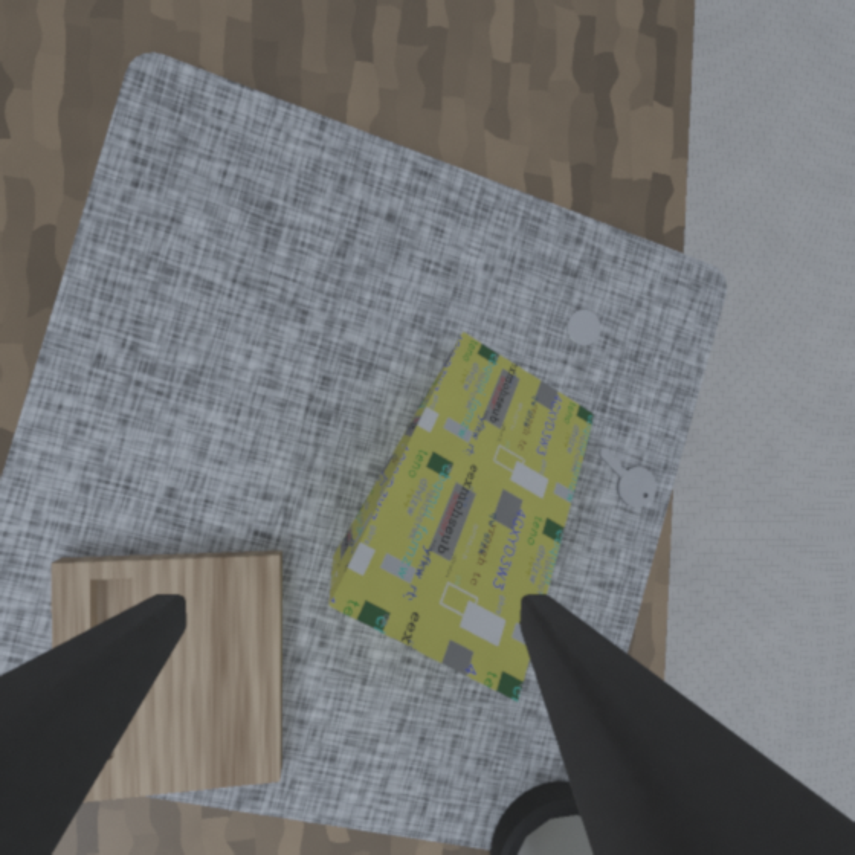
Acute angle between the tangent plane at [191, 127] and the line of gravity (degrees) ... 90°
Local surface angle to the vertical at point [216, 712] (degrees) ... 90°
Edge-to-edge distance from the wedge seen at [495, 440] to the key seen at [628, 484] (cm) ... 1.5 cm
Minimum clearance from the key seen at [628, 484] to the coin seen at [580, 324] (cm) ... 7.1 cm
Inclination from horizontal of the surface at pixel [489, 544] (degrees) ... 27°
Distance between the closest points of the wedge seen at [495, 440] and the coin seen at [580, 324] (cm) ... 3.4 cm
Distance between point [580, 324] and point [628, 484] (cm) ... 11.6 cm
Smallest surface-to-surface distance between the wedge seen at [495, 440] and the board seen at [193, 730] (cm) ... 3.1 cm
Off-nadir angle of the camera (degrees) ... 9°
